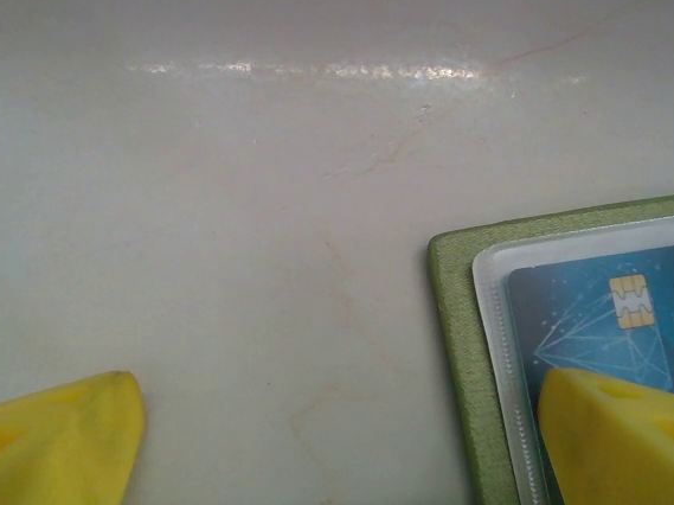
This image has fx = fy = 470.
Measure how far the blue chip credit card is from the gripper's fingertips. Answer in centimeters. No need to be exact. Don't use digits.
Answer:
six centimetres
